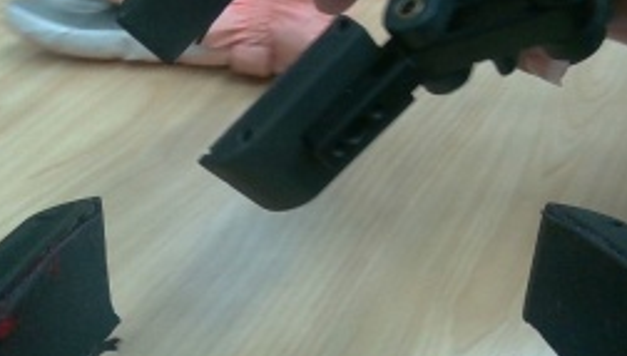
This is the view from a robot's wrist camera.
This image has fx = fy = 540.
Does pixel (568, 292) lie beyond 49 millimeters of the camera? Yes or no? yes
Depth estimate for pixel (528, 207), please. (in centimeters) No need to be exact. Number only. 30
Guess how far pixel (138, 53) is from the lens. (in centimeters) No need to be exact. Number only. 33
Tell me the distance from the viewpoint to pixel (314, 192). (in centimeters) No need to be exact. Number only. 11
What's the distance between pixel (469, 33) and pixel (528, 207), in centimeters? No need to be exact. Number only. 22
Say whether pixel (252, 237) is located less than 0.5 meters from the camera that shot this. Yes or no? yes
